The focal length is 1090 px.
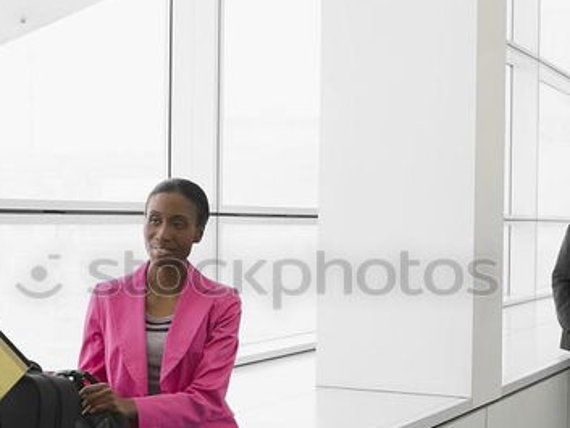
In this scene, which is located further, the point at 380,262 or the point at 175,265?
the point at 380,262

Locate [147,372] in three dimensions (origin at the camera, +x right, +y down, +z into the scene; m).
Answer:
(-0.39, 0.45, 3.05)

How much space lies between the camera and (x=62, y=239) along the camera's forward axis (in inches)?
195

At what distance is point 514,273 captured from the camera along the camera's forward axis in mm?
11738

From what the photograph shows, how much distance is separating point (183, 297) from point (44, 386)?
2.45 ft

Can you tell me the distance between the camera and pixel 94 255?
5.18m

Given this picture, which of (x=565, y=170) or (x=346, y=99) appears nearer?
(x=346, y=99)

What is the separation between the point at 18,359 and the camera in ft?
7.41

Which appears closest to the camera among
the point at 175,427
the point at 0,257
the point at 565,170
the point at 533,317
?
the point at 175,427

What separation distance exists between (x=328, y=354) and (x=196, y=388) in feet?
8.15

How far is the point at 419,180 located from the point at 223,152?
146 centimetres

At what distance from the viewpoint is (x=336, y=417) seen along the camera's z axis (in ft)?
14.7

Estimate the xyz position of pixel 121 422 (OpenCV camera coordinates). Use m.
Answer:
(-0.41, 0.52, 2.69)

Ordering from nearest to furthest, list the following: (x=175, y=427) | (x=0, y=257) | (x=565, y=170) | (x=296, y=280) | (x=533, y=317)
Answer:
(x=175, y=427)
(x=0, y=257)
(x=296, y=280)
(x=533, y=317)
(x=565, y=170)

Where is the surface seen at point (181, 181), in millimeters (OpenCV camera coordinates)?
(-297, -92, 3122)

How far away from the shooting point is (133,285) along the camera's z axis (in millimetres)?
3100

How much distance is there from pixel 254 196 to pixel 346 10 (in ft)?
4.97

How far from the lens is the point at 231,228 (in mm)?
6254

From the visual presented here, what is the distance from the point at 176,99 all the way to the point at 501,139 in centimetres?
172

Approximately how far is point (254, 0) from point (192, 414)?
3.94 meters

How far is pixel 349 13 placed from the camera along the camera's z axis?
17.5ft

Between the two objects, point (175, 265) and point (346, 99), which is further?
point (346, 99)

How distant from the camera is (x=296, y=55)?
275 inches
